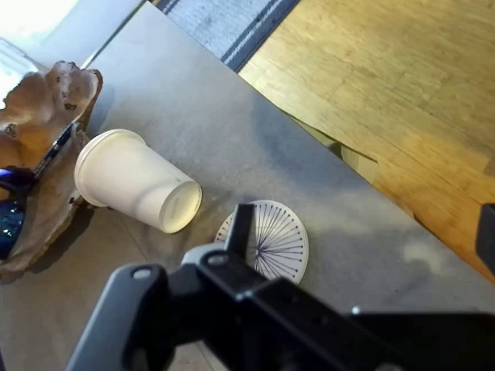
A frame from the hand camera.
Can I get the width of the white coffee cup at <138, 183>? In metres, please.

Something like 0.072 m.

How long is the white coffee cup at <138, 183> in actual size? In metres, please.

0.131 m, roughly.

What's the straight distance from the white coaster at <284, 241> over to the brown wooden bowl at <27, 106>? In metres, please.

My estimate is 0.474 m.

